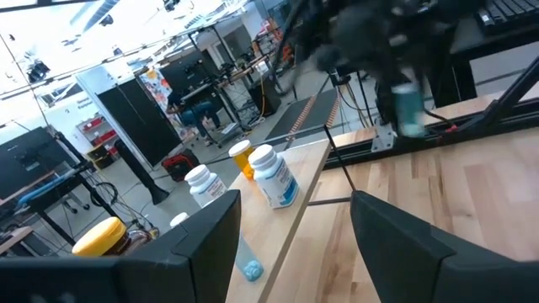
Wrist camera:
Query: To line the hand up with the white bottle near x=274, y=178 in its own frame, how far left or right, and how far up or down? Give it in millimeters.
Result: 8 mm left, 101 mm down.
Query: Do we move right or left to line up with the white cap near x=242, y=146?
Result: Left.
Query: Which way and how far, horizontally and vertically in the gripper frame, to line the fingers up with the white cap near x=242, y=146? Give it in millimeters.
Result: 67 mm left, 105 mm down.
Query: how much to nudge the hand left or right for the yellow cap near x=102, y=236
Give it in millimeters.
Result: 168 mm left.
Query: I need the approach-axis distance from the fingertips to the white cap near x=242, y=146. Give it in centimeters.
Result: 38.8 cm.
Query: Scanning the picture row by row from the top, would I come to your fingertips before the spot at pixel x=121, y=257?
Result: Yes.
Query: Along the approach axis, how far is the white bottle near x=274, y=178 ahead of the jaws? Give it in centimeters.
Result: 24.0 cm.
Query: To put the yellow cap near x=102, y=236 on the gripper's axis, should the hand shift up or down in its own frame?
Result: Down.
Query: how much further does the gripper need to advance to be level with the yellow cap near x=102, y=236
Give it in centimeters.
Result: 11.2 cm.
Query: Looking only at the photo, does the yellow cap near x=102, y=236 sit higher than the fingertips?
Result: No.
